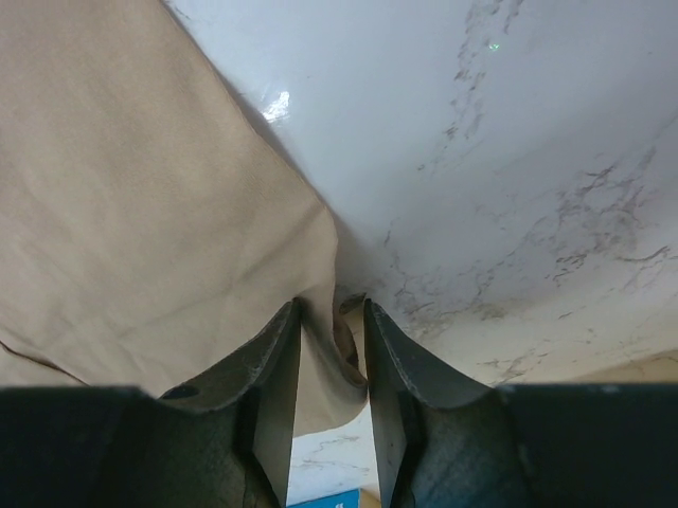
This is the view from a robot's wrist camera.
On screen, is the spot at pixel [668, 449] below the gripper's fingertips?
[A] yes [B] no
A
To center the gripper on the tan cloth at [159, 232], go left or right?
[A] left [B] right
A
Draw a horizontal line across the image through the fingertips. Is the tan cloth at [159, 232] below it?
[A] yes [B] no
B
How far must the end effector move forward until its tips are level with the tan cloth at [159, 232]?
1.3 cm.
